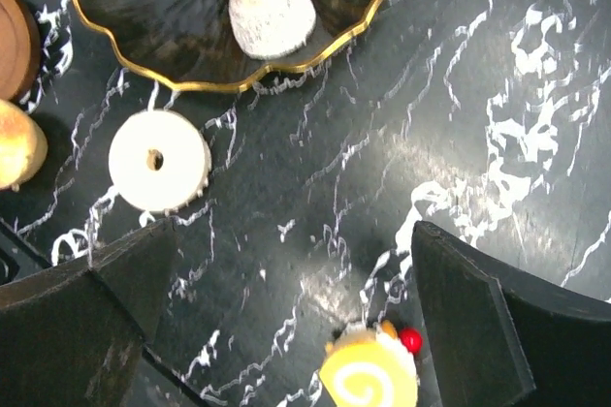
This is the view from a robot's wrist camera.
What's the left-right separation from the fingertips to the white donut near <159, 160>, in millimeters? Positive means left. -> 100
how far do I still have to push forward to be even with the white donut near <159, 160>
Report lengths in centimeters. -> 12.3
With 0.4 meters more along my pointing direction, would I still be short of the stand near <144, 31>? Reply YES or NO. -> NO.
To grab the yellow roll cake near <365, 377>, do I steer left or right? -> right
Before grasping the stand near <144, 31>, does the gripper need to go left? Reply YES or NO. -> YES.
